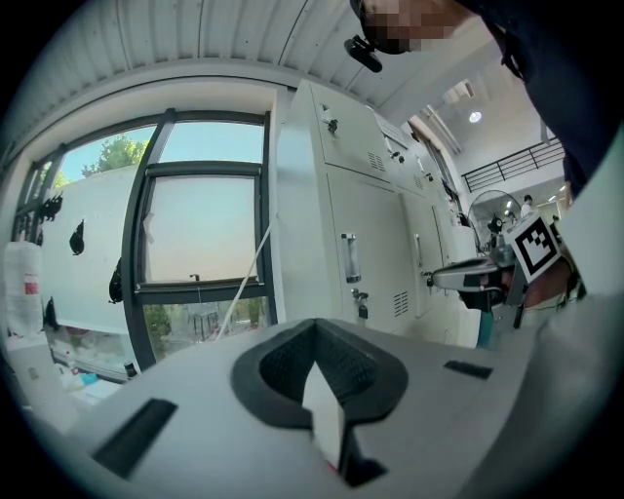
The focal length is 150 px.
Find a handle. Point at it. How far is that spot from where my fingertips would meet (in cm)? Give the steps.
Where the fingertips would meet: pixel (323, 316), depth: about 11.0 cm
Handle: pixel (349, 242), depth: about 31.6 cm
Forward = object depth - fingertip depth = 31.6 - 11.0 = 20.6 cm
Right of the fingertips: about 7.2 cm
Down from the fingertips: about -6.7 cm
Straight-line distance = sqrt(forward^2 + right^2 + down^2) = sqrt(20.6^2 + 7.2^2 + (-6.7)^2) = 22.8 cm
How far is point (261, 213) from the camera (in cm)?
89.9
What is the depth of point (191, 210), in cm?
76.7
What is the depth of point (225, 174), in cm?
87.7
